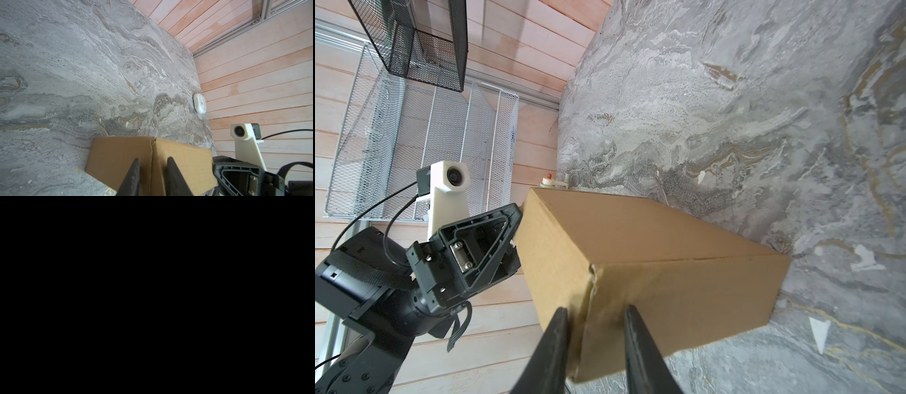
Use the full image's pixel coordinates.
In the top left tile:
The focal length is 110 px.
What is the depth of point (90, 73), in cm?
22.3
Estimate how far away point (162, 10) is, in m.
0.438
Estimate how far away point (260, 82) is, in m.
0.602
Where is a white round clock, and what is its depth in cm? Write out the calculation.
Location: (200, 103)
Edges: (198, 93), (201, 113)
Size in the image = sqrt((201 - 198)**2 + (113 - 93)**2) = 20 px
Physical size ~ 10.1 cm
Distance = focal length * physical size / size in the image = 110 * 10.1 / 20 = 55.5 cm
